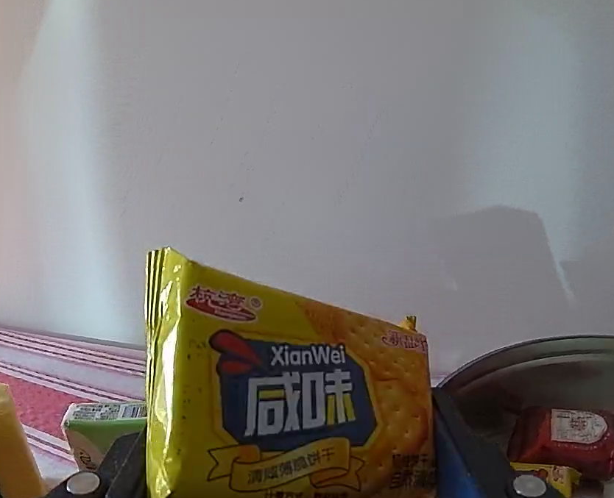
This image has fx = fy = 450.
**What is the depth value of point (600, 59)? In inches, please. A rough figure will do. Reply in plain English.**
In this image, the depth of point (600, 59) is roughly 9 inches.

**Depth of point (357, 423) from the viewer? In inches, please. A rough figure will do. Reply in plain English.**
Seen from the camera, point (357, 423) lies at a depth of 4 inches.

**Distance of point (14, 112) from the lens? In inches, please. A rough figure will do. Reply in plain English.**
From the lens, point (14, 112) is about 14 inches away.

